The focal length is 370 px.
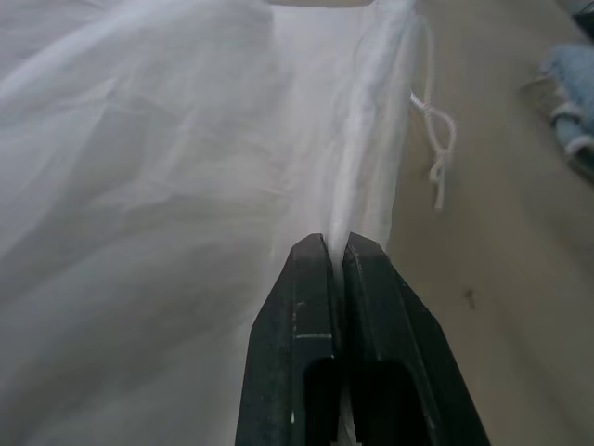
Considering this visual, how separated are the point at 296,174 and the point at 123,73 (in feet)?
0.224

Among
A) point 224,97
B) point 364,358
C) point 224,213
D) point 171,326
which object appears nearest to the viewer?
point 364,358

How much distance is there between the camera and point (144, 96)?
0.124 metres

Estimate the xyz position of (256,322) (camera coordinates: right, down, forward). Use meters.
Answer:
(-0.007, 0.018, 0.067)

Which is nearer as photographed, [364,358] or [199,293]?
[364,358]

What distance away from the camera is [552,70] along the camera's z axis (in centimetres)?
32.0

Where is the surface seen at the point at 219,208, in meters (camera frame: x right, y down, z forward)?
(-0.023, -0.005, 0.112)

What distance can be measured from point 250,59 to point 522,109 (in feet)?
0.707

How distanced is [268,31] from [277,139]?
0.251 ft

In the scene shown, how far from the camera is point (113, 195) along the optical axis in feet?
0.318

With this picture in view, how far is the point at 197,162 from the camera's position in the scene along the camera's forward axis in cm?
11.9

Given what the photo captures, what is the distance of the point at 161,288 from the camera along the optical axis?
0.289ft

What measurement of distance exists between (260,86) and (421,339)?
12.7 cm

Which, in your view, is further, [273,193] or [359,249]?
[273,193]

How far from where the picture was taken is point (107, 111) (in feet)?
0.369

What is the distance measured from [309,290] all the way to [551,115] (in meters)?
0.306

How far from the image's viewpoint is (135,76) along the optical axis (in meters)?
0.127

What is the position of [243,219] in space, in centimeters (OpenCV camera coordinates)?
(-1.6, -0.1, 11.4)

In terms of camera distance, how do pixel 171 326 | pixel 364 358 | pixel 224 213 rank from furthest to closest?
pixel 224 213, pixel 171 326, pixel 364 358

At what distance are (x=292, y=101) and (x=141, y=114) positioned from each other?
0.063m

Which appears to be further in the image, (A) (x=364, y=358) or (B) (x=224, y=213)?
(B) (x=224, y=213)

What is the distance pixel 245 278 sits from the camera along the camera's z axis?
0.336 feet

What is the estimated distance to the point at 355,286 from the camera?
70 mm
